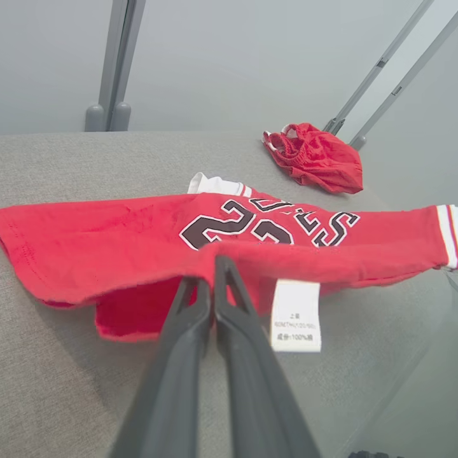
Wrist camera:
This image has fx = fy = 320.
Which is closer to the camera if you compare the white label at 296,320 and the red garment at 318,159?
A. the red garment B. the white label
B
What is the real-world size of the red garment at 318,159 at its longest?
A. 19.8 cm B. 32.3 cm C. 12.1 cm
A
